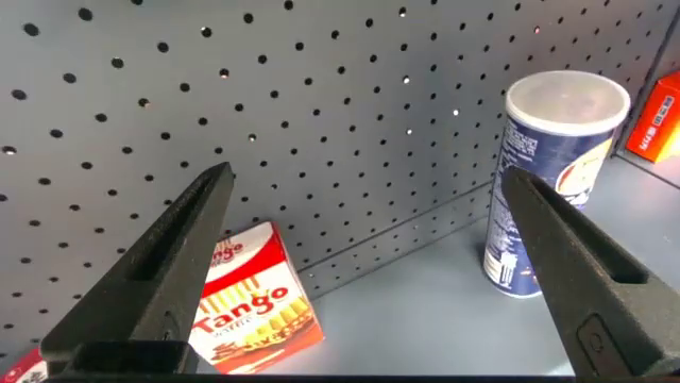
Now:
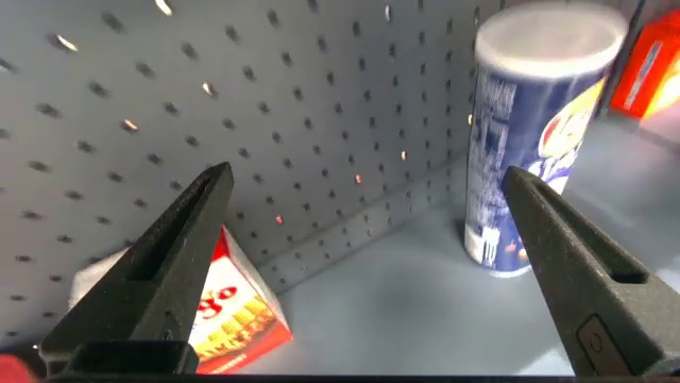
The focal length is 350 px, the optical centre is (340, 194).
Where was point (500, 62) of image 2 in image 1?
[525, 119]
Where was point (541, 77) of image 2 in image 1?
[559, 133]
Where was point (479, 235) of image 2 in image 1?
[498, 260]
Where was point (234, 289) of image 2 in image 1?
[285, 290]
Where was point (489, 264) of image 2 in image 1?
[506, 285]
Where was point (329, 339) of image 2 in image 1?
[358, 342]
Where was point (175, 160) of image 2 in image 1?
[249, 178]
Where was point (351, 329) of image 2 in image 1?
[377, 334]
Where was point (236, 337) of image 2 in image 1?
[279, 333]
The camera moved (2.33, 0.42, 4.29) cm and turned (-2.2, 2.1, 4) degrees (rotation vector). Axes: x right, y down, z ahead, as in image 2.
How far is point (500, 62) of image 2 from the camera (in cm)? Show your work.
Same point in image 1: (525, 119)
Lens distortion: small
Without the rotation = (525, 119) rotated by (2.2, -2.1, -4) degrees = (505, 94)
Shift in y = 94 - 62 = 32 px
Pixels from centre = 94 - 194 = -100 px
Depth = (focal length * move down - pixels from centre * move ahead) / shift = (350 * 0.42 - (-100) * 4.29) / 32 = (147 - (-429)) / 32 = 576 / 32 = 18.0 cm
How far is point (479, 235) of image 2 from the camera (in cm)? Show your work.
Same point in image 1: (498, 260)
Lens distortion: small
Without the rotation = (498, 260) rotated by (2.2, -2.1, -4) degrees = (486, 235)
Shift in x = 486 - 479 = 7 px, too small to triangulate
Estimated depth ≈ 28.5 cm
